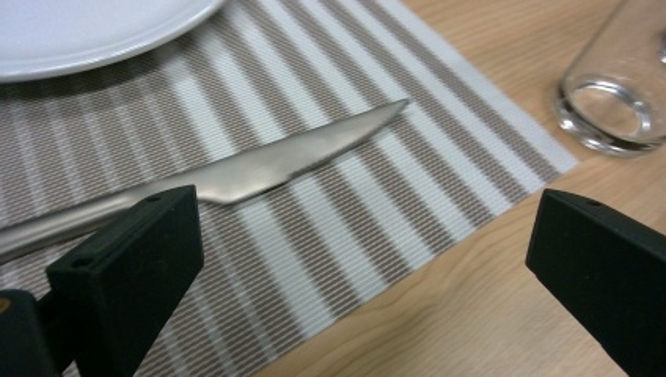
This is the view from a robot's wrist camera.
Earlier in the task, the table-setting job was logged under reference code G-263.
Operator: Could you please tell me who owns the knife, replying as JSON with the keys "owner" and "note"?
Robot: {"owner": null, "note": "The photo doesn't show who owns the knife, so I can't tell."}
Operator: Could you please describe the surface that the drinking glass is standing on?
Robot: It is standing on a light brown surface with a wood grain.
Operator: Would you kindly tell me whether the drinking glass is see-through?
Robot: Yes, it is see-through.
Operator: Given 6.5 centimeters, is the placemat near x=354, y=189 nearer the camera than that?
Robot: no
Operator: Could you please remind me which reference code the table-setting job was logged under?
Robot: Reference code G-263.
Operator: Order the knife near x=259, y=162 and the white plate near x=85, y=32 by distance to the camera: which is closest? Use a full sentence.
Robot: Of the knife near x=259, y=162 and the white plate near x=85, y=32, the shallower in depth is the knife.
